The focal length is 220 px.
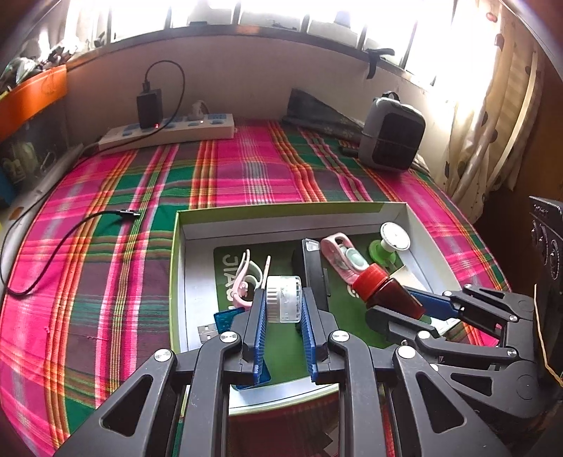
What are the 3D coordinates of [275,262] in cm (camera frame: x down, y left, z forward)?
(2.0, 0.5, 18.5)

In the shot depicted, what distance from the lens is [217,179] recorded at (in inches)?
9.86

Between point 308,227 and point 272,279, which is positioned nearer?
point 272,279

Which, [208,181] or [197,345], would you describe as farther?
[208,181]

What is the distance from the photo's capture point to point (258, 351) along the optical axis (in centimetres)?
7.5

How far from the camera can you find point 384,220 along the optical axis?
23.7 cm

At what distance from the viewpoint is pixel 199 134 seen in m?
0.316

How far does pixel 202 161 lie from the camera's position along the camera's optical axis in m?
0.277

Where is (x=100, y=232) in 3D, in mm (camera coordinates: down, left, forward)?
(-7, 190, 171)

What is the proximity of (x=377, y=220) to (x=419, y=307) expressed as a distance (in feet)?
0.417

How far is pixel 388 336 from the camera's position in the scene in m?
0.117

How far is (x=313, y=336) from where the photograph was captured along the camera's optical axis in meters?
0.080

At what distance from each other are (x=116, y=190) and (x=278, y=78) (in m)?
0.371

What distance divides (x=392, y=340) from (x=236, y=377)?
0.101 meters

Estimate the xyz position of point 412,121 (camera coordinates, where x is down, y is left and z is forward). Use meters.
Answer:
(-0.199, -0.223, 0.278)

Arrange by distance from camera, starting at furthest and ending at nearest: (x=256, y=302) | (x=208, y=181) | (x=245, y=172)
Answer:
1. (x=245, y=172)
2. (x=208, y=181)
3. (x=256, y=302)

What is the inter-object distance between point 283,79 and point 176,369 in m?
0.490

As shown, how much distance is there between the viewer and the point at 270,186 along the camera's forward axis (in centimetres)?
26.0

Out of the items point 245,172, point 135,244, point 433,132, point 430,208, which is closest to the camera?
point 135,244

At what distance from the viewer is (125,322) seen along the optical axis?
0.125 m

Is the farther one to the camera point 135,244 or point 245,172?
point 245,172

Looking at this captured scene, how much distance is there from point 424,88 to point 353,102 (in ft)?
0.834

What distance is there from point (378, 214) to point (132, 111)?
19.52 inches
